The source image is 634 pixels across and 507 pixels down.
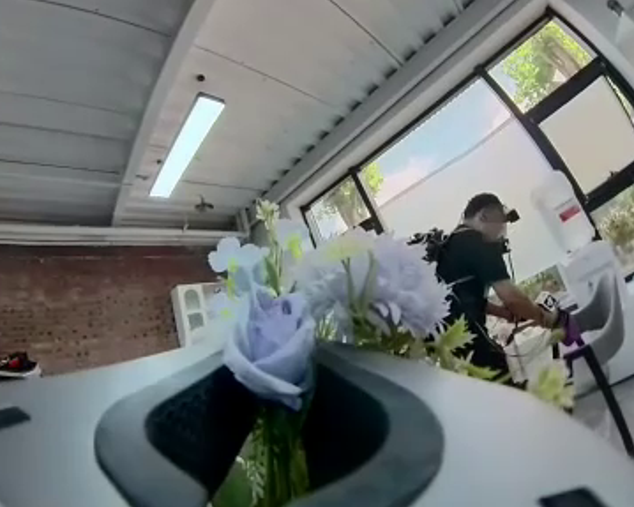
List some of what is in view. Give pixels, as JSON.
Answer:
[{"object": "green stems", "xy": [260, 470]}]

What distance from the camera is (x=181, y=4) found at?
101.2 cm

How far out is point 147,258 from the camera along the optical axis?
2997 millimetres

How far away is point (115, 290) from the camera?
2593 mm

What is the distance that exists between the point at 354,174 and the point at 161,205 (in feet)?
7.851

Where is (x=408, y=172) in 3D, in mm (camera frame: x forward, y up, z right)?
(2712, 834, 990)

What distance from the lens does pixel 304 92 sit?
2.077 metres

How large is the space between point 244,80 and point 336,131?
125.7 centimetres

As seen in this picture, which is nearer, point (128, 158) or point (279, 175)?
point (128, 158)

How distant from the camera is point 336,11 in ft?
4.636

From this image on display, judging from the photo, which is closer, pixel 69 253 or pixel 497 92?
pixel 497 92

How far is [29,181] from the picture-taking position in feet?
5.322

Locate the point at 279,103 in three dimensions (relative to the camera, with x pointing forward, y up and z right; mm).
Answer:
(2097, 1317, -304)

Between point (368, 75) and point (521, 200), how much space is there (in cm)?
175.8

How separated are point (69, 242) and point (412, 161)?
383.2cm

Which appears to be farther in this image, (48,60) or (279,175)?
(279,175)

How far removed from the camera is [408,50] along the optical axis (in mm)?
1964

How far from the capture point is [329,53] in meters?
1.760
